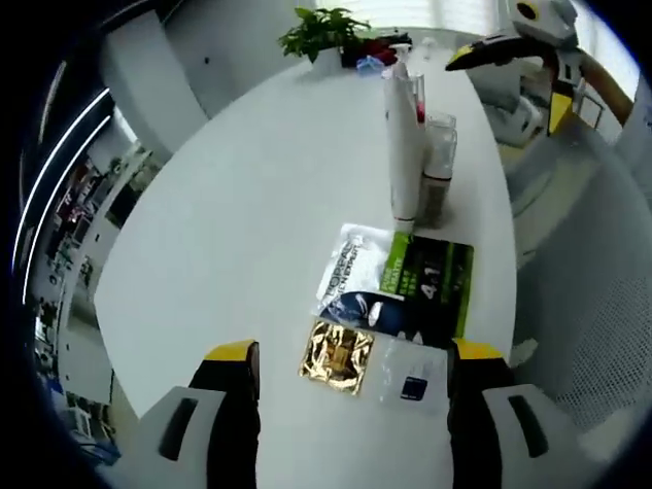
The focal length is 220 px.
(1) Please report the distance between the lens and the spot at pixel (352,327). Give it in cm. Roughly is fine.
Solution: 20 cm
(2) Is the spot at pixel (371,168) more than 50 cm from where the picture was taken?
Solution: no
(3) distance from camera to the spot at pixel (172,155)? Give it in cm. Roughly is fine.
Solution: 190 cm
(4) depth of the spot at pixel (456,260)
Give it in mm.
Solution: 205 mm
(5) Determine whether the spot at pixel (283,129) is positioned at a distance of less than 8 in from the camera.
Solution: no
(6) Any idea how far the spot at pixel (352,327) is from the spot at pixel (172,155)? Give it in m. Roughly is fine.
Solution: 2.71 m
